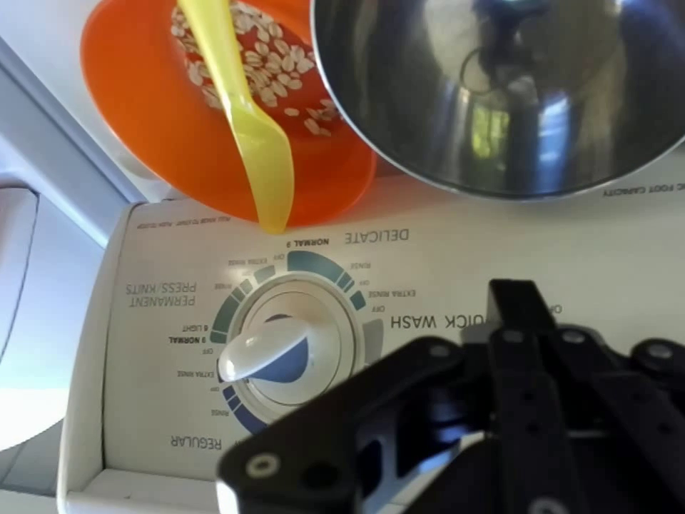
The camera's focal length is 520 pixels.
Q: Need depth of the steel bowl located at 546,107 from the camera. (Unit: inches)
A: 7.0 inches.
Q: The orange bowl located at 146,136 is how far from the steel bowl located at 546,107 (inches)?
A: 7.0 inches.
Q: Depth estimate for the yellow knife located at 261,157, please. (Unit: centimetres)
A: 21.6 centimetres.
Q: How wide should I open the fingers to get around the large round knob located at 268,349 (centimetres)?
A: 1.7 centimetres.
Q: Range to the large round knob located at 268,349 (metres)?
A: 0.217 metres.
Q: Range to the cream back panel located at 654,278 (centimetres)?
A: 20.0 centimetres.
